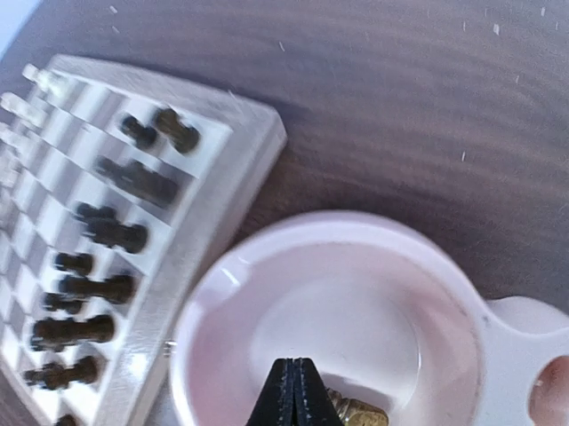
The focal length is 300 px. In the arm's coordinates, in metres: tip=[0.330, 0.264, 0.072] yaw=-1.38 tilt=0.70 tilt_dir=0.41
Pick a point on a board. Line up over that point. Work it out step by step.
Board: at (220, 177)
Spot straight below the gripper: (293, 371)
Gap right in the picture: about -0.044 m
Gap up in the picture: about 0.087 m
Picture right, in the arm's axes = (cos(yaw), sin(yaw)) = (cos(-1.38), sin(-1.38)) = (0.190, -0.982)
Picture up, in the arm's axes = (-sin(yaw), cos(yaw)) = (0.982, 0.190)
Move = gap right * picture right + gap up * picture up = -0.044 * (0.190, -0.982) + 0.087 * (0.982, 0.190) = (0.077, 0.060) m
New position = tip + move = (0.330, 0.264) + (0.077, 0.060) = (0.407, 0.324) m
Distance to move = sqrt(0.077^2 + 0.060^2) = 0.098 m
Lined up before moving (within 0.02 m)? 0.098 >= 0.02, so no
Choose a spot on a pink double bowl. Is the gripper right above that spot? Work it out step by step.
Pink double bowl: at (347, 290)
Spot straight below the gripper: (293, 371)
Gap right in the picture: about 0.019 m
Gap up in the picture: about 0.028 m
Picture right, in the arm's axes = (cos(yaw), sin(yaw)) = (cos(-1.38), sin(-1.38)) = (0.190, -0.982)
Picture up, in the arm's axes = (-sin(yaw), cos(yaw)) = (0.982, 0.190)
Move = gap right * picture right + gap up * picture up = 0.019 * (0.190, -0.982) + 0.028 * (0.982, 0.190) = (0.031, -0.013) m
New position = tip + move = (0.330, 0.264) + (0.031, -0.013) = (0.361, 0.251) m
Distance to move = sqrt(0.031^2 + (-0.013)^2) = 0.034 m
Lined up (within 0.02 m)? 0.034 >= 0.02, so no
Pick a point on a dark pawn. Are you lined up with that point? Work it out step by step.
Dark pawn: at (145, 137)
Spot straight below the gripper: (293, 371)
Gap right in the picture: about -0.092 m
Gap up in the picture: about 0.115 m
Picture right, in the arm's axes = (cos(yaw), sin(yaw)) = (cos(-1.38), sin(-1.38)) = (0.190, -0.982)
Picture up, in the arm's axes = (-sin(yaw), cos(yaw)) = (0.982, 0.190)
Move = gap right * picture right + gap up * picture up = -0.092 * (0.190, -0.982) + 0.115 * (0.982, 0.190) = (0.095, 0.112) m
New position = tip + move = (0.330, 0.264) + (0.095, 0.112) = (0.425, 0.376) m
Distance to move = sqrt(0.095^2 + 0.112^2) = 0.147 m
Lined up (within 0.02 m)? 0.147 >= 0.02, so no
